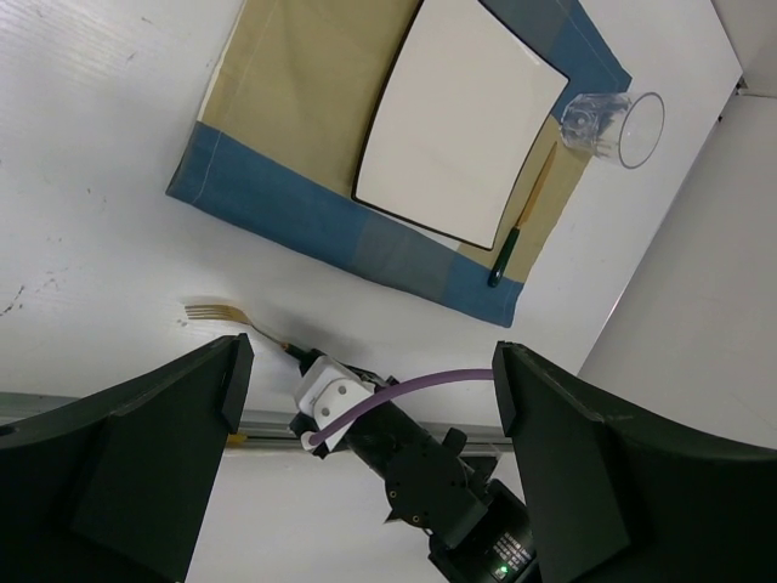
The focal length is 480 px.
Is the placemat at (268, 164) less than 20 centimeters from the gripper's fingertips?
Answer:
no
